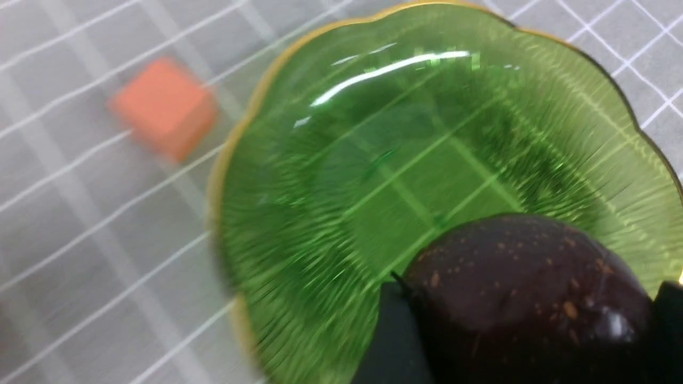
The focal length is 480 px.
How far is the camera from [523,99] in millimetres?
299

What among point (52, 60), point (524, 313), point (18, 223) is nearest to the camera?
point (524, 313)

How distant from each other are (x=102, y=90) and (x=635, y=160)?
0.993 feet

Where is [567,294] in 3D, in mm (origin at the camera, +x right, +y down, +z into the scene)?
(42, 18, 90)

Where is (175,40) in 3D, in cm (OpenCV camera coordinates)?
(-10.3, -9.6, 29.5)

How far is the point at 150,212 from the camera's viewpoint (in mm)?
257

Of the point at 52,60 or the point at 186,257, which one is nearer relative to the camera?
the point at 186,257

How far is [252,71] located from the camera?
29.5cm

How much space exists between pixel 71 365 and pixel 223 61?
0.18 metres

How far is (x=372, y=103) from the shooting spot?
11.45 inches

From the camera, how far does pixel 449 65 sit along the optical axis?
301 millimetres

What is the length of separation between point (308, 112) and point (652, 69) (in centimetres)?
24.5

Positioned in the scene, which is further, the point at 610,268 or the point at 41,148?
the point at 41,148

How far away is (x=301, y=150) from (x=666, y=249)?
7.80 inches

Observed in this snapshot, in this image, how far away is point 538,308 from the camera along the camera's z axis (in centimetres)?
9.0

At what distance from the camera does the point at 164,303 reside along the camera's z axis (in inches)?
9.52

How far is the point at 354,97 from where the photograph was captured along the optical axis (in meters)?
0.29

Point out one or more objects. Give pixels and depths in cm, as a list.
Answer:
- small dark purple-brown round fruit (529,287): 9.2 cm
